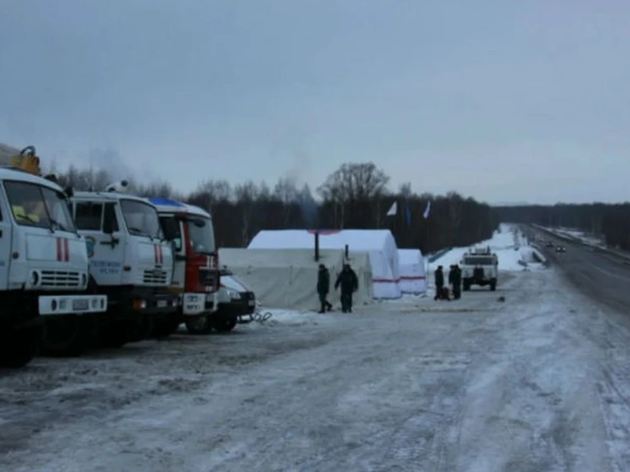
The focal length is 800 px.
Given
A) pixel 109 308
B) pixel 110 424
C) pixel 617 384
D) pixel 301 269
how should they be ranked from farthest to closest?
pixel 301 269 → pixel 109 308 → pixel 617 384 → pixel 110 424

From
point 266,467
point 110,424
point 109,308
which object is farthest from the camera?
point 109,308

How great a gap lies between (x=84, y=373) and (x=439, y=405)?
16.6ft

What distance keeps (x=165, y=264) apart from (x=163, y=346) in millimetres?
1687

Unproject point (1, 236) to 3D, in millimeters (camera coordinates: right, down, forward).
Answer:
(-3952, 10, 10102)

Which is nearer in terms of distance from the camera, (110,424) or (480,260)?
(110,424)

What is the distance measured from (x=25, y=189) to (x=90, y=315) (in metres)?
2.82

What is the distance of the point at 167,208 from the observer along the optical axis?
1665cm

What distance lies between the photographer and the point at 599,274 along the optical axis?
68.7m

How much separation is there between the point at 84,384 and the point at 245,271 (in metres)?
18.0

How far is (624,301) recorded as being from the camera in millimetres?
32159

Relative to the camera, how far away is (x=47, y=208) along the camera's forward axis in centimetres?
1111

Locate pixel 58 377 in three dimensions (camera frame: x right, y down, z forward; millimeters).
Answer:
(-3395, 1870, 10604)

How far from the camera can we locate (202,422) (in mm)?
7679

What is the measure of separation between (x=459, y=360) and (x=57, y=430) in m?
6.98

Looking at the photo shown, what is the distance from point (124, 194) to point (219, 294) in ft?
16.6

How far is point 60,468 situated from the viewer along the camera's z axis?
19.6 ft

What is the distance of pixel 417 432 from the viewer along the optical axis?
7300mm

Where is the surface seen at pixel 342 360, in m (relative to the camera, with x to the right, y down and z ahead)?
(0.44, 1.98, 12.72)

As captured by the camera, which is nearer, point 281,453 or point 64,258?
point 281,453

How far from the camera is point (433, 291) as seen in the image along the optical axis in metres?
49.2

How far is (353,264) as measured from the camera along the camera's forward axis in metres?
31.3

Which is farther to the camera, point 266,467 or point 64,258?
point 64,258
